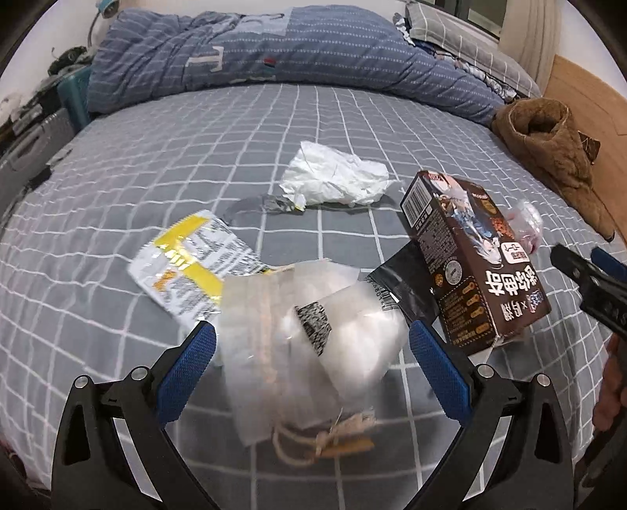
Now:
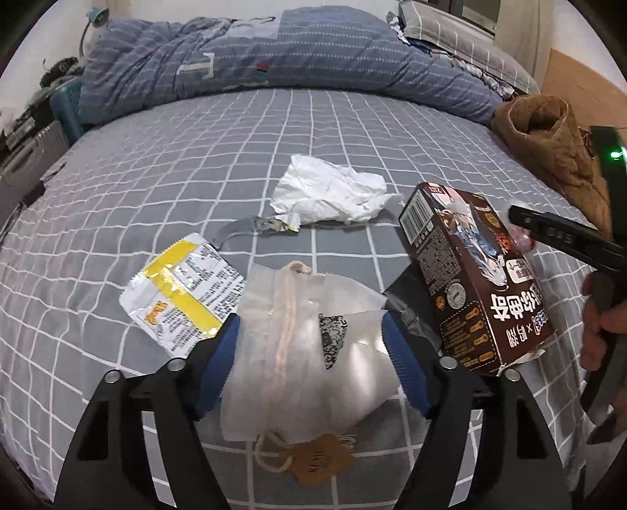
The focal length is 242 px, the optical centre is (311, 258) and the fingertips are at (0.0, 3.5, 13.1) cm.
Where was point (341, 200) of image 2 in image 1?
[346, 184]
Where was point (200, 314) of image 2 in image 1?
[209, 281]
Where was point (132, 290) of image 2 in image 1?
[142, 259]
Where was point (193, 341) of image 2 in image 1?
[201, 307]
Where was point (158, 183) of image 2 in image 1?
[168, 166]
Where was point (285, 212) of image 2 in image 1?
[293, 192]
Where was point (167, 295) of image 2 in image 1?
[176, 264]
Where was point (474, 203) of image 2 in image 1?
[472, 191]
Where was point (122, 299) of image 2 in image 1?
[132, 268]
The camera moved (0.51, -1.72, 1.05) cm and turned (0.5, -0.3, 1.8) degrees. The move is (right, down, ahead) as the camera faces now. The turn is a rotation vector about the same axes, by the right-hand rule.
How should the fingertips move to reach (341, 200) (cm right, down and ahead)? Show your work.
In image 1: (346, 184)
Lens distortion: too large to triangulate
Depth ≈ 20.5 cm
Right of the camera = (x - centre x) × depth / focal length = (341 - 311) × 20.5 / 242 = 2.5 cm
Down from the camera = (y - centre y) × depth / focal length = (200 - 258) × 20.5 / 242 = -4.9 cm
Offset = (right, down, depth) - fingertips = (2.5, -4.9, 20.5) - (0.0, 3.5, 13.1) = (2.5, -8.4, 7.4) cm
Between the fingers? no
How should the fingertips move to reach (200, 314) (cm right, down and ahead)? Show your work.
In image 1: (209, 281)
Lens distortion: too large to triangulate
Depth ≈ 14.2 cm
Right of the camera ≈ -7.2 cm
Down from the camera ≈ 3.6 cm
Offset = (right, down, depth) - fingertips = (-7.2, 3.6, 14.2) - (0.0, 3.5, 13.1) = (-7.2, 0.1, 1.1) cm
Between the fingers? no
